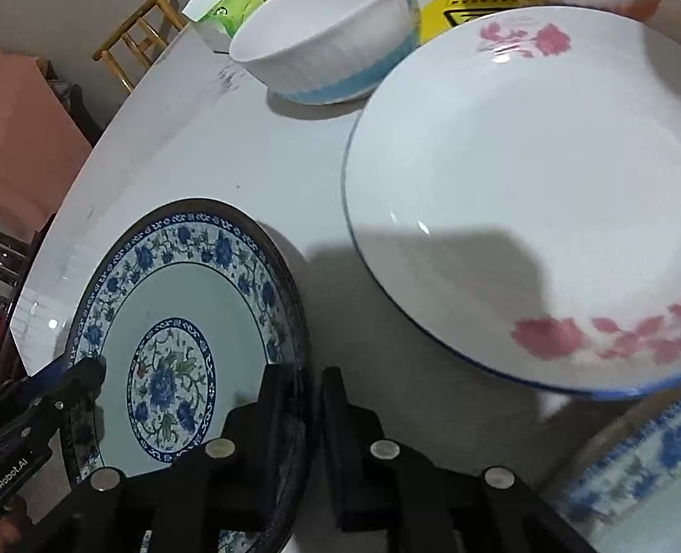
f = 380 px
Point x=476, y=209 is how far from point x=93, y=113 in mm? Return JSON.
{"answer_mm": 2691}
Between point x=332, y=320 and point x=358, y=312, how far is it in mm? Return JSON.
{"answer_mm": 10}
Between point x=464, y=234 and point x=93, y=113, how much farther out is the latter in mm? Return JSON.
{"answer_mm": 1820}
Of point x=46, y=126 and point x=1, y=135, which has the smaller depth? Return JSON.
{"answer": "point x=1, y=135"}
